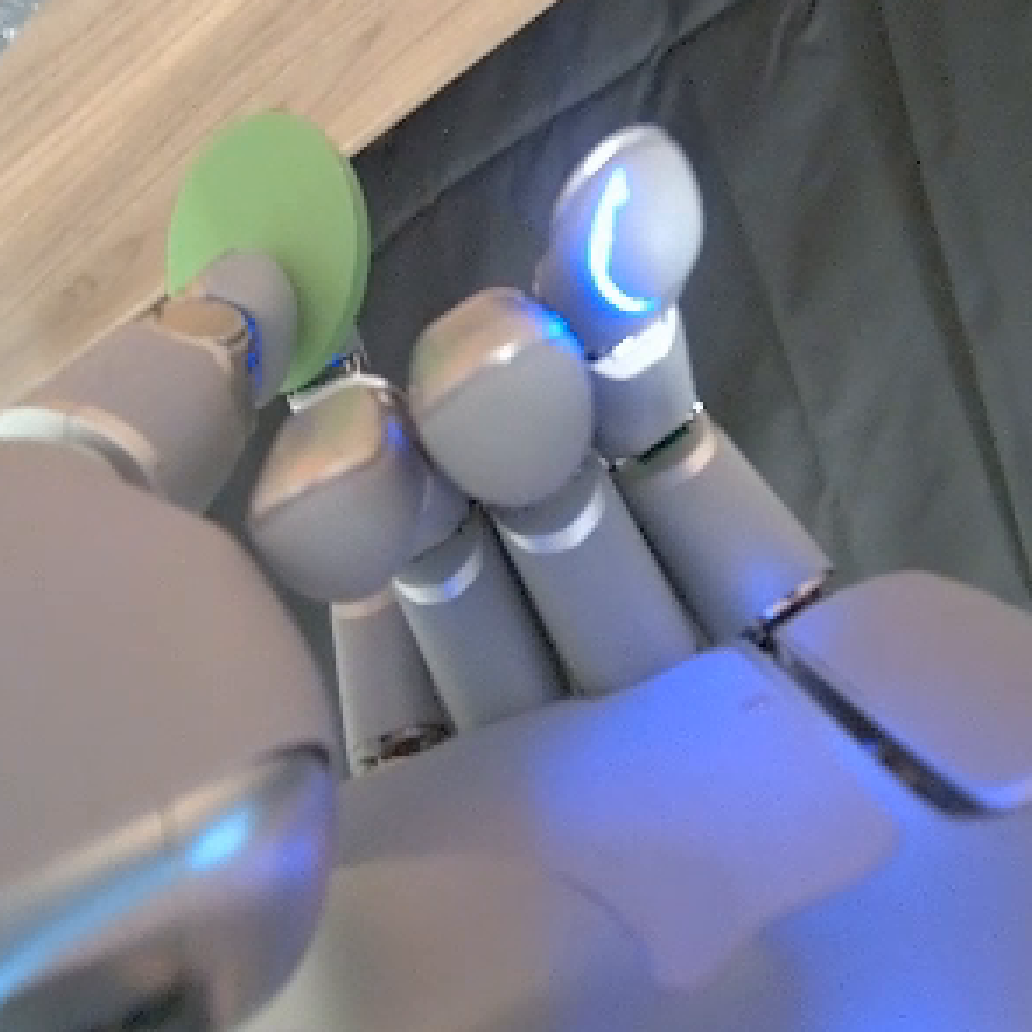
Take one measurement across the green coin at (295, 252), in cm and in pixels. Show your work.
Actual size: about 3.3 cm
Edge pixels: (193, 166), (359, 306)
Size in pixels = sqrt((359 - 193)^2 + (306 - 166)^2) = 217 px
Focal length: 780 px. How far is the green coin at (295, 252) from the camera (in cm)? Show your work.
Distance = focal length * actual size / size in pixels = 780 * 3.3 / 217 = 11.9 cm
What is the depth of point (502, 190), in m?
0.582
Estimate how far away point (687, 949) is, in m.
0.059
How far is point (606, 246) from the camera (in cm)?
8.1
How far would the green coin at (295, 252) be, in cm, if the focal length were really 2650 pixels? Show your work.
Distance = focal length * actual size / size in pixels = 2650 * 3.3 / 217 = 40.3 cm
